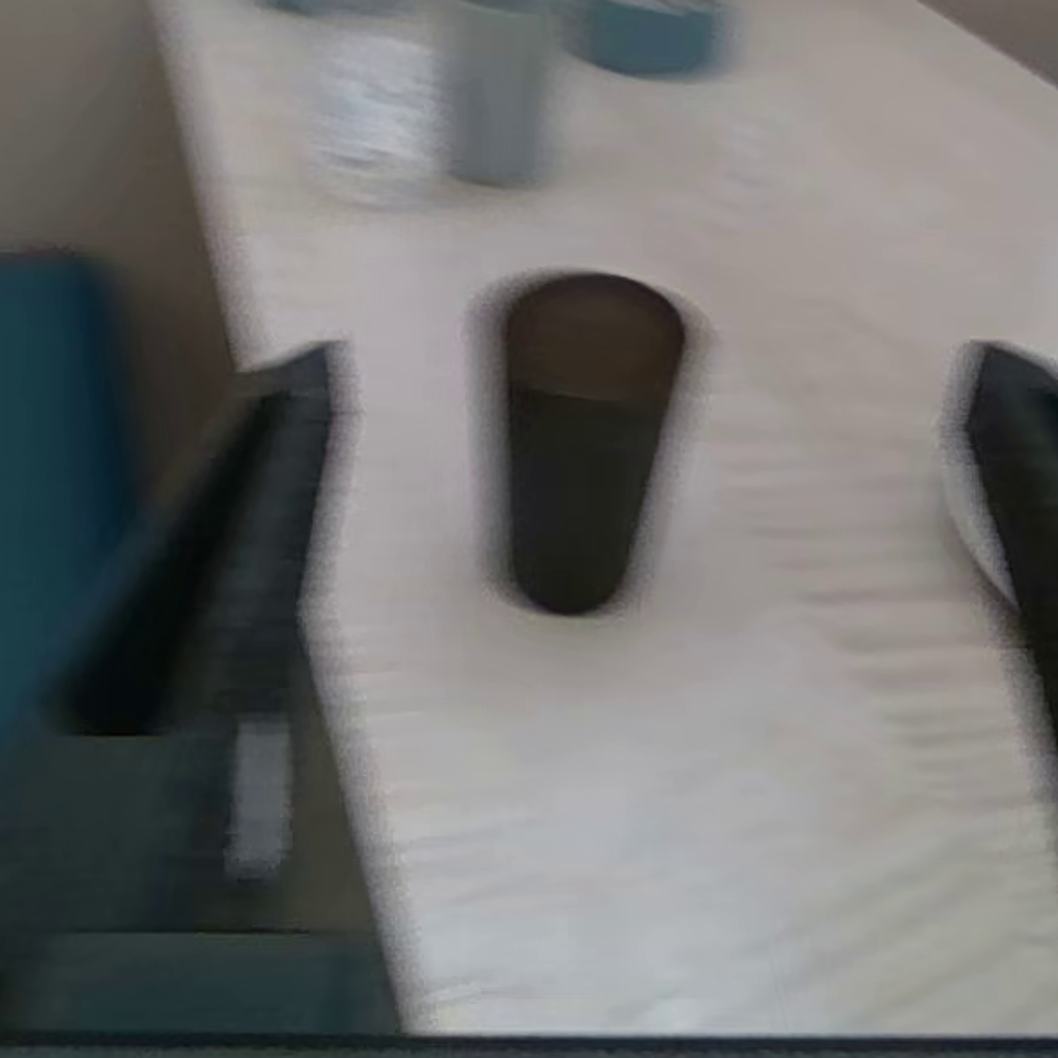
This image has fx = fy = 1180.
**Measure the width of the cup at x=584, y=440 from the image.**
56 mm.

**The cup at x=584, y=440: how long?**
128 mm.

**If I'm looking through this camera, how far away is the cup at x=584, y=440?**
398 mm.

